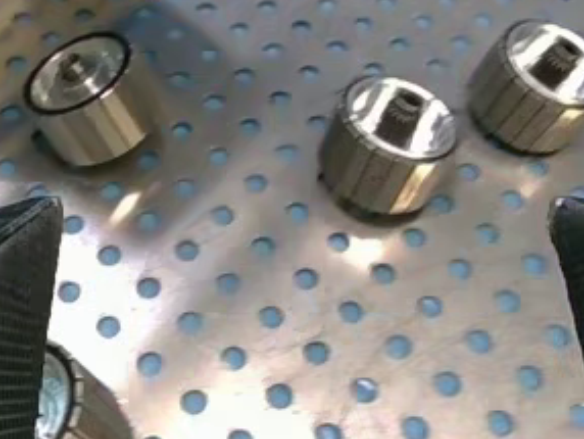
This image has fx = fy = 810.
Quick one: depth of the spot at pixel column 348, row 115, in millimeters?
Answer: ~229 mm
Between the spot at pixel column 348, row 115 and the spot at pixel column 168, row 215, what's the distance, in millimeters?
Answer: ~60 mm
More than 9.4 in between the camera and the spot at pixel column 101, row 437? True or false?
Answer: False
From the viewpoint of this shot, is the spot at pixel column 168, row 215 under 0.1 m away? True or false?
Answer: False
